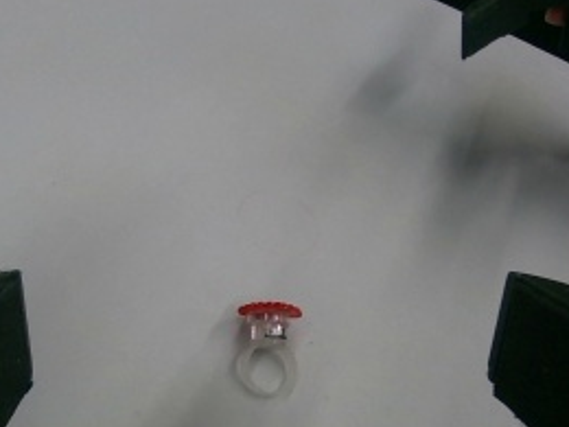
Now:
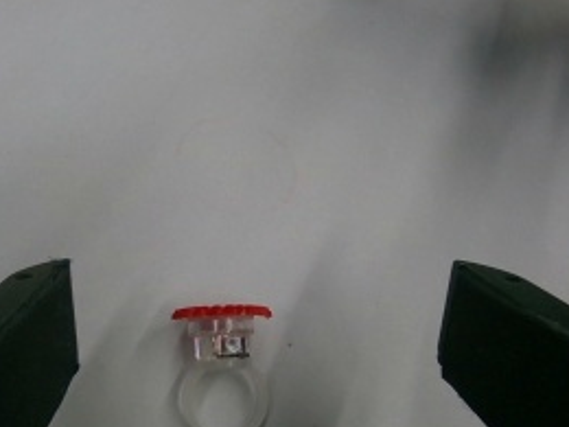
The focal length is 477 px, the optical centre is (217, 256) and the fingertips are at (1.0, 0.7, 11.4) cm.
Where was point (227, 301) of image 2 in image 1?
[276, 300]
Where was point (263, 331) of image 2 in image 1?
[296, 327]
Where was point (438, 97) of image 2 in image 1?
[424, 185]
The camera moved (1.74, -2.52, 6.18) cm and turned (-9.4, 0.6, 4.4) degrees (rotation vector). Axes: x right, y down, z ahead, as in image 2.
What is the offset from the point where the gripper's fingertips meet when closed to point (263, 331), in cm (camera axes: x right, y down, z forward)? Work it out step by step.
Match in image 1: (296, 327)
Lens distortion: small
With the camera's turn undone = (296, 327) rotated by (9.4, -0.6, -4.4) degrees = (292, 242)
Parallax in y = 242 − 331 = -89 px
Pixels from centre = 242 − 256 = -14 px
Depth = (focal length × move down − pixels from centre × move ahead) ÷ parallax = (477 × (-2.52) − (-14) × 6.18) ÷ (-89) = (-1202.04 − (-86.52)) ÷ (-89) = -1115.52 ÷ (-89) = 12.5 cm
Right of the camera = (x − centre x) × depth ÷ focal length = (263 − 217) × 12.5 ÷ 477 = 1.2 cm
Down from the camera = (y − centre y) × depth ÷ focal length = (331 − 256) × 12.5 ÷ 477 = 2.0 cm
Offset = (right, down, depth) − fingertips = (1.2, 2.0, 12.5) − (1.0, 0.7, 11.4) = (0.2, 1.3, 1.1) cm
Between the fingers? maybe
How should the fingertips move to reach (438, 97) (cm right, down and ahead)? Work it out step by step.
Match in image 1: (424, 185)
Lens distortion: small
With the camera's turn undone = (424, 185) rotated by (9.4, -0.6, -4.4) degrees = (417, 86)
Parallax in x = 417 − 438 = -21 px
Pixels from centre = 417 − 217 = 200 px
Depth = (focal length × move right − pixels from centre × move ahead) ÷ parallax = (477 × 1.74 − 200 × 6.18) ÷ (-21) = (829.98 − 1236) ÷ (-21) = -406.02 ÷ (-21) = 19.3 cm
Right of the camera = (x − centre x) × depth ÷ focal length = (438 − 217) × 19.3 ÷ 477 = 8.9 cm
Down from the camera = (y − centre y) × depth ÷ focal length = (97 − 256) × 19.3 ÷ 477 = -6.4 cm
Offset = (right, down, depth) − fingertips = (8.9, -6.4, 19.3) − (1.0, 0.7, 11.4) = (7.9, -7.1, 7.9) cm
Between the fingers? no
